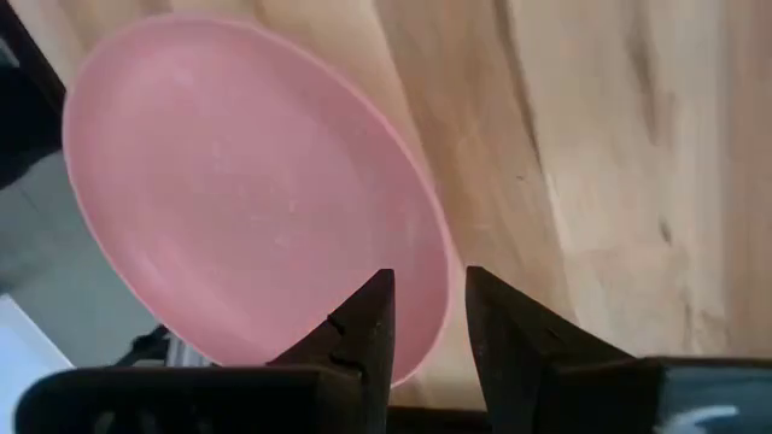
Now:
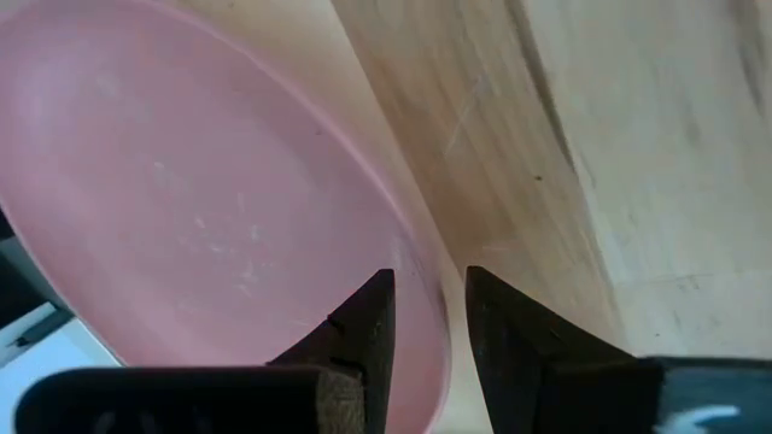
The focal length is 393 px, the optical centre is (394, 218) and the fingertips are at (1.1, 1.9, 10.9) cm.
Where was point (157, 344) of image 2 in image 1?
[184, 299]
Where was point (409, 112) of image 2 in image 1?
[435, 126]
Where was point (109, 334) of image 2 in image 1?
[141, 290]
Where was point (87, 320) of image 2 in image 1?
[125, 276]
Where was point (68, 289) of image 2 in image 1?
[113, 250]
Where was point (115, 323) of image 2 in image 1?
[149, 279]
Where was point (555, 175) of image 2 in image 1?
[531, 176]
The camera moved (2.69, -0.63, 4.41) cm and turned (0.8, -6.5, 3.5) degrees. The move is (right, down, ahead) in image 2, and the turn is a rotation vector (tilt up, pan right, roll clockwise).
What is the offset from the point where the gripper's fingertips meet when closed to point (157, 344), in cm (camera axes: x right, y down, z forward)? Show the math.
Same point in image 1: (184, 299)
Lens distortion: small
Without the rotation = (184, 299) rotated by (-0.8, 6.5, -3.5) degrees = (243, 311)
Parallax in x = 243 - 157 = 86 px
Pixels from centre = 243 - 394 = -151 px
Depth = (focal length × move right - pixels from centre × move ahead) / parallax = (393 × 2.69 - (-151) × 4.41) / 86 = (1057.17 - (-665.91)) / 86 = 1723.08 / 86 = 20.0 cm
Right of the camera ≈ -12.2 cm
Down from the camera ≈ 6.5 cm
Offset = (right, down, depth) - fingertips = (-12.2, 6.5, 20.0) - (1.1, 1.9, 10.9) = (-13.3, 4.6, 9.1) cm
Between the fingers? no
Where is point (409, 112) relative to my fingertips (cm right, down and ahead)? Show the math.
Same point in image 1: (435, 126)
Lens distortion: small
Without the rotation = (435, 126) rotated by (-0.8, 6.5, -3.5) degrees = (475, 126)
Parallax in x = 475 - 409 = 66 px
Pixels from centre = 475 - 394 = 81 px
Depth = (focal length × move right - pixels from centre × move ahead) / parallax = (393 × 2.69 - 81 × 4.41) / 66 = (1057.17 - 357.21) / 66 = 699.96 / 66 = 10.6 cm
Right of the camera = (x - centre x) × depth / focal length = (409 - 394) × 10.6 / 393 = 0.4 cm
Down from the camera = (y - centre y) × depth / focal length = (112 - 218) × 10.6 / 393 = -2.9 cm
Offset = (right, down, depth) - fingertips = (0.4, -2.9, 10.6) - (1.1, 1.9, 10.9) = (-0.7, -4.8, -0.3) cm
Between the fingers? no
